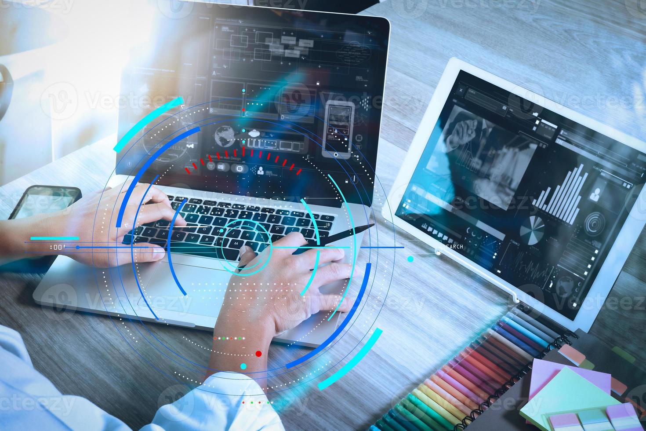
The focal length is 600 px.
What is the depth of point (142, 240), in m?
0.707
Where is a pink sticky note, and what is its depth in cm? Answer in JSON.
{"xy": [553, 370], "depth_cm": 58.3}
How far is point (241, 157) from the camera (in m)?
0.744
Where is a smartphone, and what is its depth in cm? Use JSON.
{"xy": [45, 200], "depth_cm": 74.3}
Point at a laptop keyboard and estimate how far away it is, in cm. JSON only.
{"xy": [230, 236], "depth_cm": 70.4}
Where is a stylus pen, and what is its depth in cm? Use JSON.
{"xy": [329, 238], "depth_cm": 70.4}
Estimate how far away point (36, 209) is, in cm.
73.5
